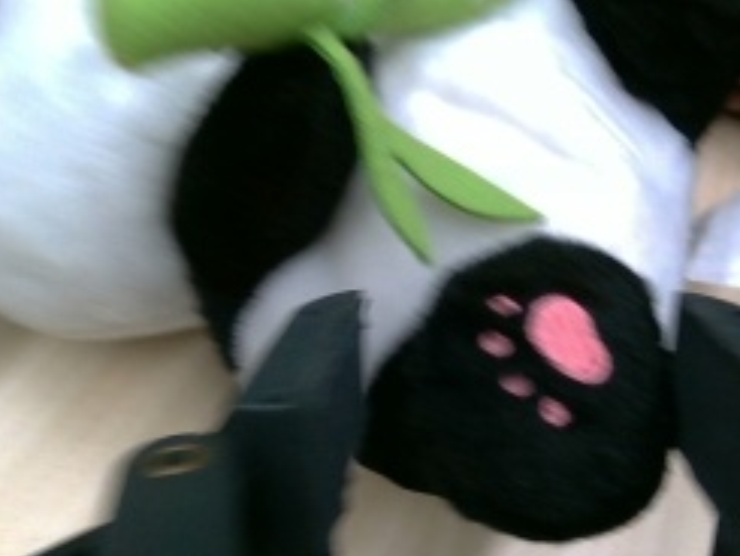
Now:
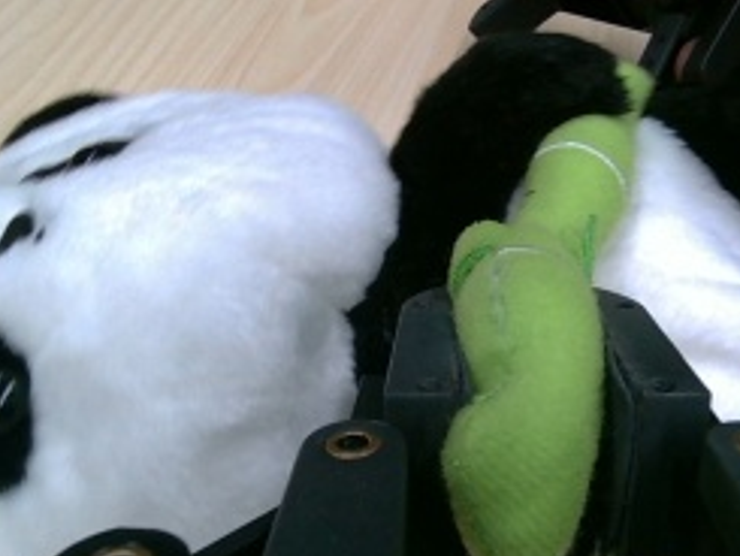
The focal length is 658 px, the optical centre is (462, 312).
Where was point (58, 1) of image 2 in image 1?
out of view
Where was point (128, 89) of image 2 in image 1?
out of view
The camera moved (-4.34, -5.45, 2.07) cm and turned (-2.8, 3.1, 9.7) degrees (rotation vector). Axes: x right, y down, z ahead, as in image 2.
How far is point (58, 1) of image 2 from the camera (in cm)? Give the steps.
Same point in image 1: out of view, so can't triangulate
Depth ≈ 30.2 cm
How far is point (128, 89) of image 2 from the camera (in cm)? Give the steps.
Same point in image 1: out of view, so can't triangulate
Depth ≈ 27.7 cm
